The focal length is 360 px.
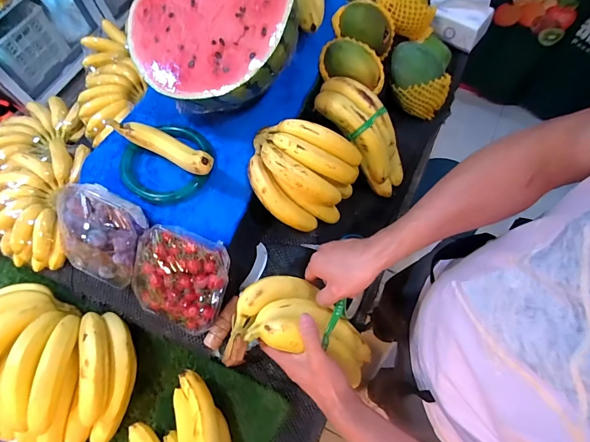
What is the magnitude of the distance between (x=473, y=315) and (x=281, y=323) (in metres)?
0.221

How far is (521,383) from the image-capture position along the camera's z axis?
0.304 metres

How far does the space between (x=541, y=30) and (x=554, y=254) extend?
1.582 meters

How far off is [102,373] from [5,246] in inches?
11.06

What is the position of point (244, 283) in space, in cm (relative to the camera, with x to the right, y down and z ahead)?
(-8.2, 10.2, 57.8)

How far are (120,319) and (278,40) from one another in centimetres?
49.3

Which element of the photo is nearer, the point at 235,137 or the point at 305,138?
the point at 305,138

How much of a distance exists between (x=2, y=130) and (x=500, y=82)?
6.198 ft

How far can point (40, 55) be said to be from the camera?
5.680 feet

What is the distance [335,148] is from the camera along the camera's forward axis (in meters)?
0.567

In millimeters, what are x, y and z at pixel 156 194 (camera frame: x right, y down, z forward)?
(-212, -40, 545)

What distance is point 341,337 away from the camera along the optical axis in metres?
0.496

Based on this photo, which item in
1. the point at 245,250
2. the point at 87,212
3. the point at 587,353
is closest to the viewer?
the point at 587,353

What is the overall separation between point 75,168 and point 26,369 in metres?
0.332

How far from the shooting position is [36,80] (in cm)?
177.1

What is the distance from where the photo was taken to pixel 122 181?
1.854 feet

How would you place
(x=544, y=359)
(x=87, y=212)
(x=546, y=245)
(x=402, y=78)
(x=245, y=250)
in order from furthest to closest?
(x=402, y=78), (x=245, y=250), (x=87, y=212), (x=546, y=245), (x=544, y=359)

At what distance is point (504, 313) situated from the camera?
1.106 ft

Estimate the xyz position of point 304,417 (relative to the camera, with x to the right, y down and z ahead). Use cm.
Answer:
(1.5, 31.5, 57.1)

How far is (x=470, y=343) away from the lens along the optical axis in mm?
379

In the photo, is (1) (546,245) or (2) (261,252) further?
(2) (261,252)

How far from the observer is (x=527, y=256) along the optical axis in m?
0.348

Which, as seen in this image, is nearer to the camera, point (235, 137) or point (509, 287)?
point (509, 287)
